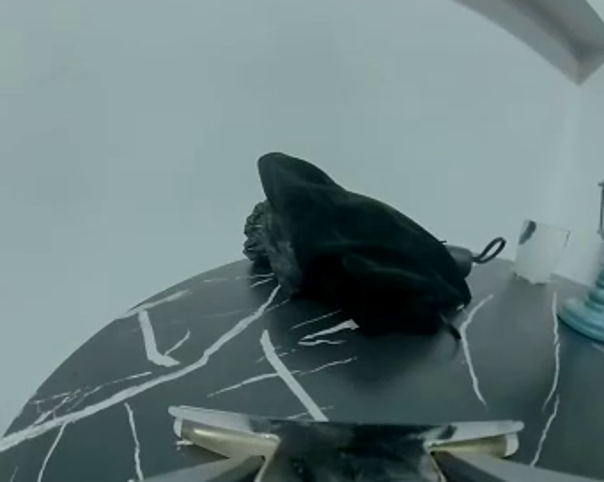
(1) Looking at this photo, what's the depth of the surface at (535, 436)?
a) 1.8 centimeters b) 8.7 centimeters c) 19.0 centimeters d) 4.0 centimeters
Solution: b) 8.7 centimeters
(2) Checking: how far is the surface at (254, 107) from my camera right now?
a) 50.3 centimeters b) 24.7 centimeters c) 6.0 centimeters d) 12.2 centimeters
Solution: a) 50.3 centimeters
(3) Which lies at a shorter distance from the camera: the surface at (516, 140) or the surface at (447, 396)?
a) the surface at (516, 140) b) the surface at (447, 396)
Solution: b) the surface at (447, 396)
